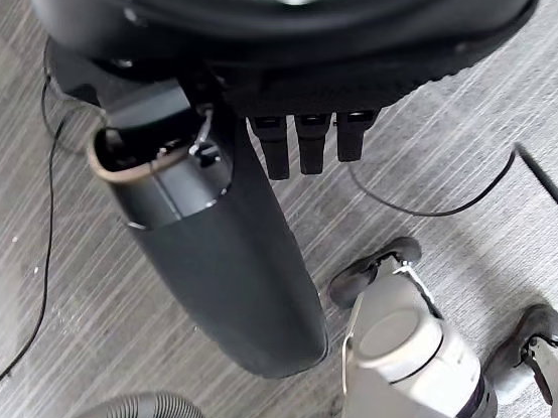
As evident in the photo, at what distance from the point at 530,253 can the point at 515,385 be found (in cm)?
22.0

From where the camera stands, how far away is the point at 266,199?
0.083 m

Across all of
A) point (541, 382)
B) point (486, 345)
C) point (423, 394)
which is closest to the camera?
point (423, 394)

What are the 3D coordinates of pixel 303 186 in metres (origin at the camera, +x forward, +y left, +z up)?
(0.584, -0.048, 0.043)

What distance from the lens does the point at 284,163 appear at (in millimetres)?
154

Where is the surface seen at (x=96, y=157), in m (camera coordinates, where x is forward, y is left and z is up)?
(0.063, 0.038, 0.011)

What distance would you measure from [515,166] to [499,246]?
0.135 metres

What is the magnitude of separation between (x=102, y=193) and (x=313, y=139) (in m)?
0.667

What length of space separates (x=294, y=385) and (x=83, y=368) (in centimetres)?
51.1

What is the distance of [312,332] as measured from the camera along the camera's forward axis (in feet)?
0.343

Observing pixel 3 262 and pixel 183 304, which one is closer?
pixel 183 304

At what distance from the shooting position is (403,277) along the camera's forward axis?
0.356 m

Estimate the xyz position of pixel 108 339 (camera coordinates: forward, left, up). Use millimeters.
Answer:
(702, 389, -299)

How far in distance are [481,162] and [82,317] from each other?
35.00 inches

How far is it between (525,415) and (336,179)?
528mm

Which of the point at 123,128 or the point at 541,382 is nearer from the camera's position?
the point at 123,128

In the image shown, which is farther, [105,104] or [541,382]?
[541,382]

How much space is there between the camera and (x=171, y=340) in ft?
2.170

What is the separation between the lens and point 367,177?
1.816 feet

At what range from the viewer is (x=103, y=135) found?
0.064 meters

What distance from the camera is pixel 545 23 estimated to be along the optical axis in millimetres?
475

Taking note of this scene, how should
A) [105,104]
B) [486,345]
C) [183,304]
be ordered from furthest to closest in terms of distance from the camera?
[486,345], [183,304], [105,104]

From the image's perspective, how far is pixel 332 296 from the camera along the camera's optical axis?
57.4 cm
